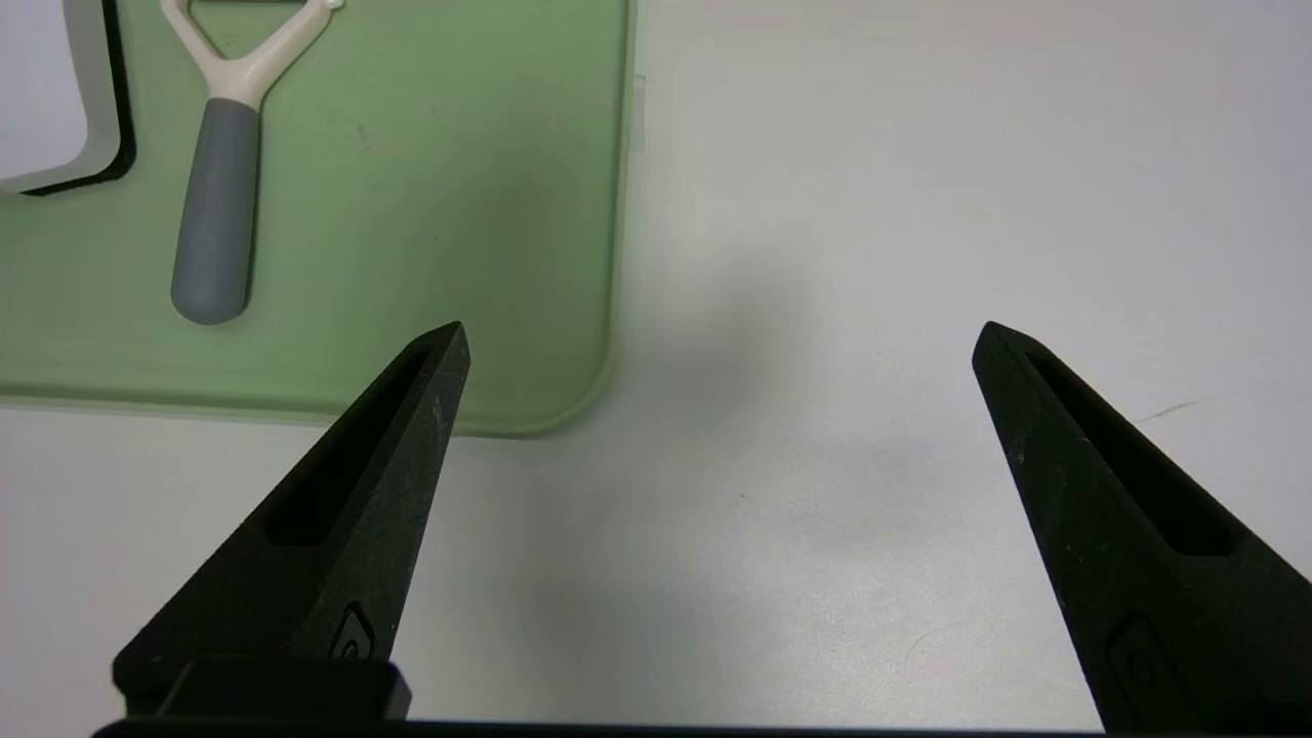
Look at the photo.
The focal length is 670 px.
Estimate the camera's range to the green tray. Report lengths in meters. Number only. 0.259
